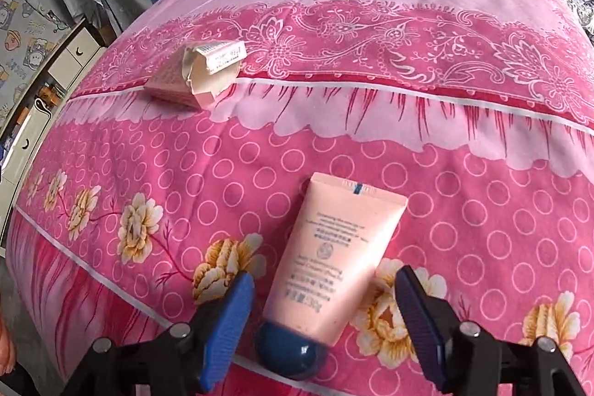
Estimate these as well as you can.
> Which would be harder to squeeze onto a nearly full shelf, the pink cream tube or the dark blue cap @ (290, 351)?
the pink cream tube
> Shooting from very close at one fixed distance, which of the pink cream tube or the dark blue cap @ (290, 351) would need more photos stitched together to cover all of it?
the pink cream tube
> Suppose the gripper picks items starting from the bottom of the frame and working up. Which of the pink cream tube or the dark blue cap @ (290, 351) does it pick second?
the pink cream tube
